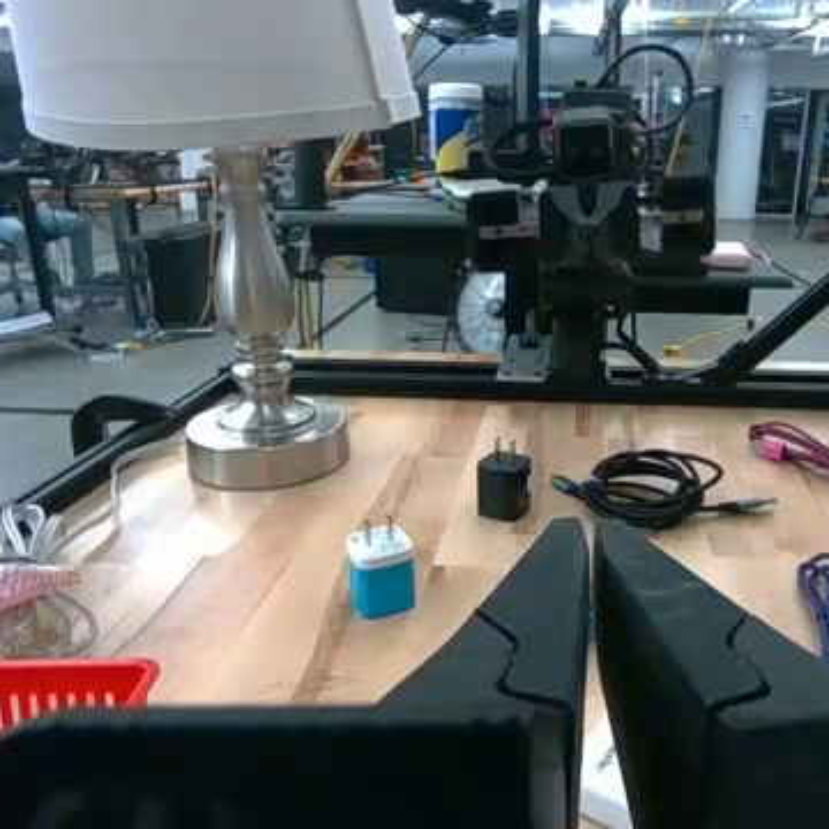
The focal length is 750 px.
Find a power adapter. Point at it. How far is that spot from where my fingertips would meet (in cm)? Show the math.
Where the fingertips would meet: pixel (591, 552), depth ≈ 11.0 cm
Power adapter: pixel (503, 475), depth ≈ 54.4 cm
Forward = object depth - fingertip depth = 54.4 - 11.0 = 43.4 cm
Right of the fingertips ≈ -2.4 cm
Down from the fingertips ≈ 2.0 cm
Total distance = √(forward² + right² + down²) = √(43.4² + (-2.4)² + 2.0²) = 43.5 cm
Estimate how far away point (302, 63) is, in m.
0.457
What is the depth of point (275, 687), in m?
0.375
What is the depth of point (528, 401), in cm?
81.4
